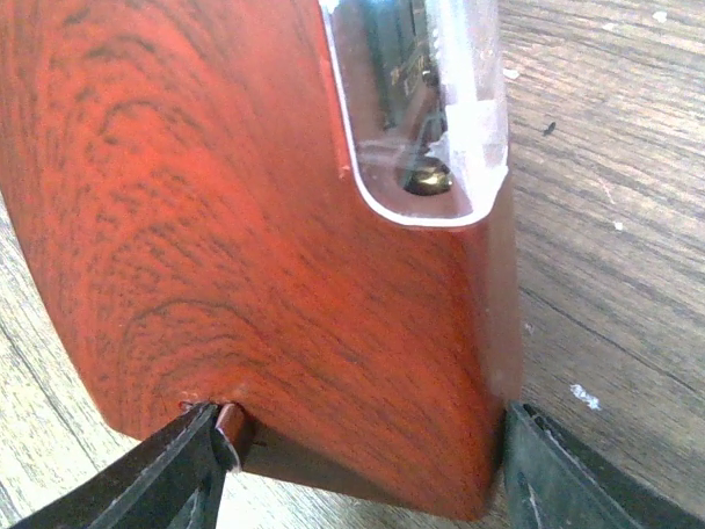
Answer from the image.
Q1. How do the point at (x=547, y=476) and the point at (x=644, y=430) compare, which is closer to the camera? Reply in plain English.
A1. The point at (x=547, y=476) is in front.

Q2. How do the point at (x=222, y=116) and the point at (x=652, y=255) compare, which is closer to the camera? Reply in plain English.
A2. The point at (x=222, y=116) is in front.

Q3. How do the point at (x=225, y=211) and the point at (x=261, y=407) compare, which is closer to the camera? Reply in plain English.
A3. The point at (x=225, y=211) is in front.

Q4. Compute the depth of the point at (x=128, y=254) in camera coordinates. Roughly is fine. Reply in plain English.
A4. It's about 8 cm away.

Q5. I need the actual distance from the point at (x=225, y=211) to the point at (x=644, y=430), not the on-screen one. Roughly is fine. Reply in plain English.
A5. Around 13 cm.

Q6. Find the distance between the point at (x=547, y=476) and the point at (x=128, y=254). Roughly is fine. Reply in plain English.
A6. They're about 8 cm apart.

Q7. How far is the point at (x=652, y=255) located from the point at (x=261, y=407)? Roughly is fine. Reply in plain English.
A7. I get 14 cm.

